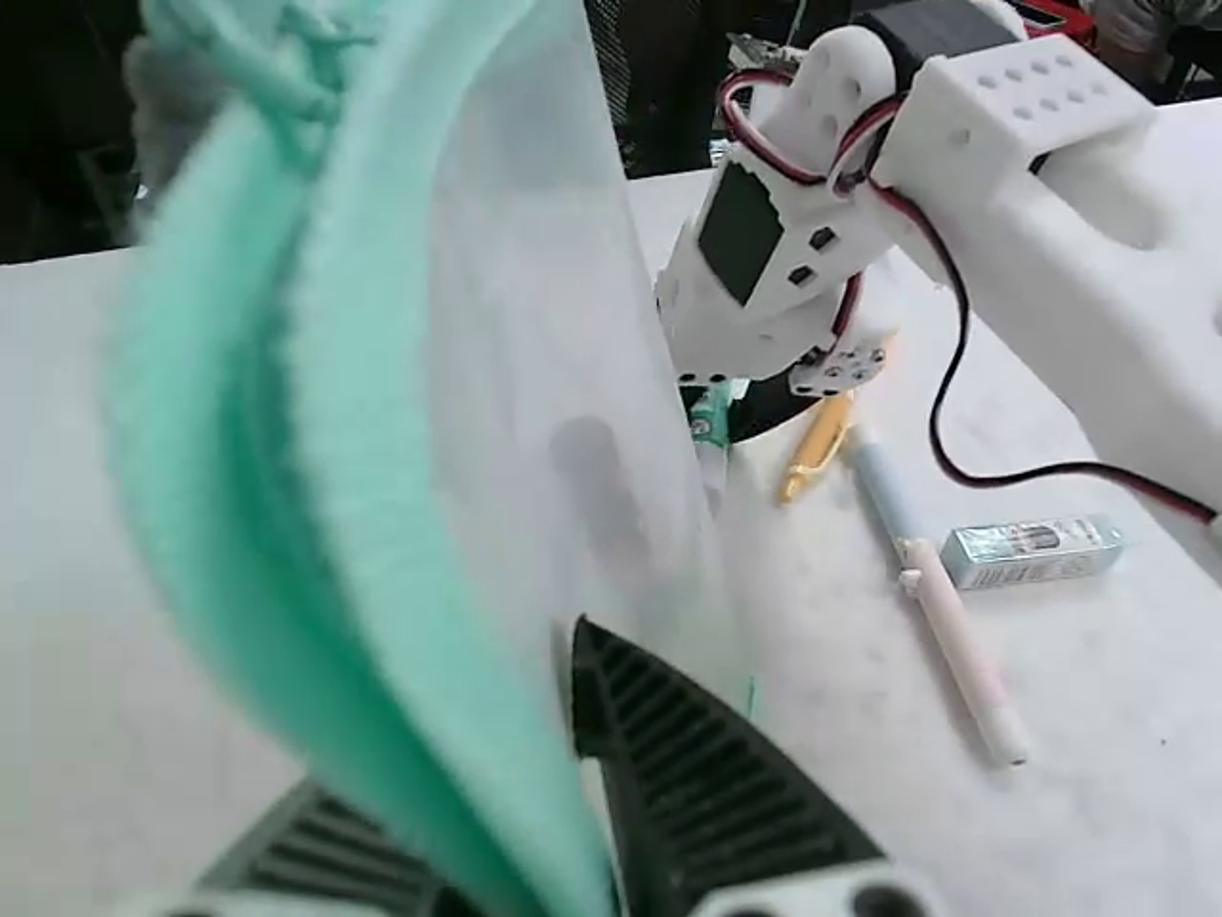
Determine the distance from the small green box at x=1032, y=553 to the yellow pen at x=816, y=442. In centimeters, please. Use a full sentence. Answer: Going straight from the small green box to the yellow pen covers 9 cm.
Not the length, the width: how wide is the small green box in centimeters? Use a full sentence. Answer: The width across the small green box works out to 2 cm.
What does the small green box measure lengthwise in centimeters? Use a full sentence. Answer: The real-world length of the small green box comes to approximately 6 cm.
